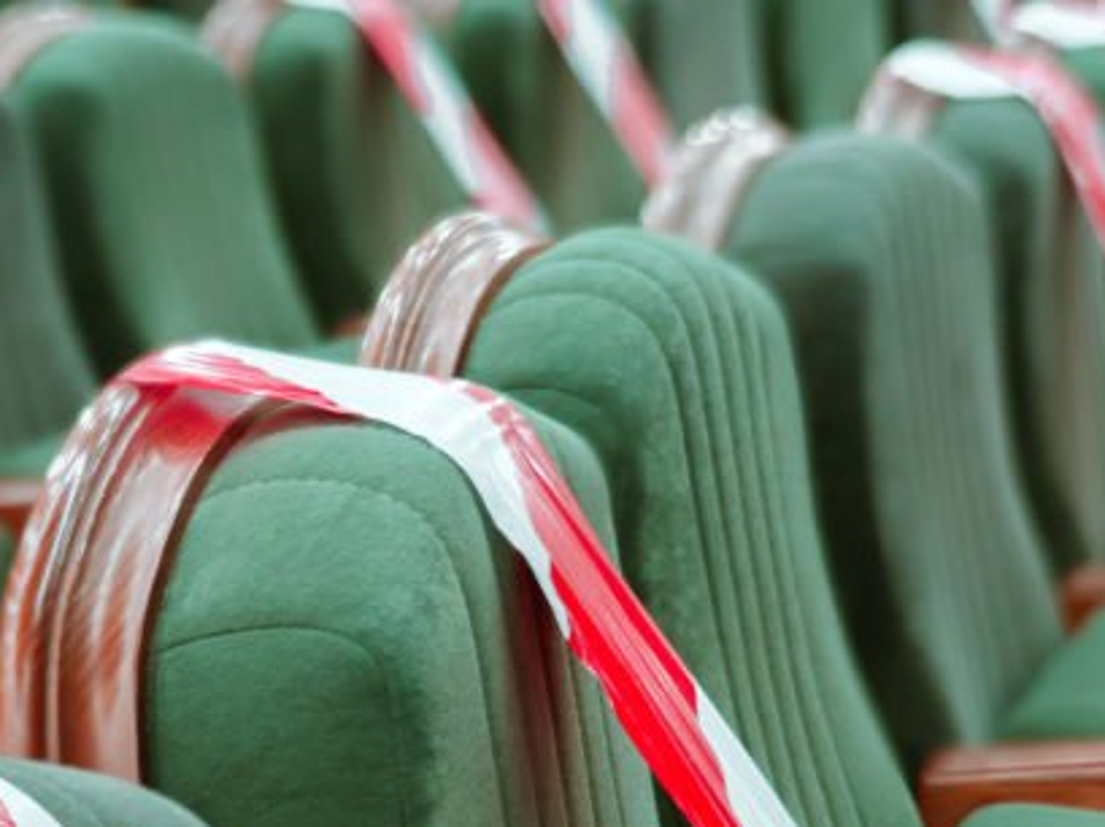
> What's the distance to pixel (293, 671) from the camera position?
186.5 centimeters
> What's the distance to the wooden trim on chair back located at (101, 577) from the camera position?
190.7 centimeters
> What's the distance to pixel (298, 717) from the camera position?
186.3 centimeters
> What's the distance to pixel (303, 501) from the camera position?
191.9 centimeters
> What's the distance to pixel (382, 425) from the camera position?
198.2 centimeters
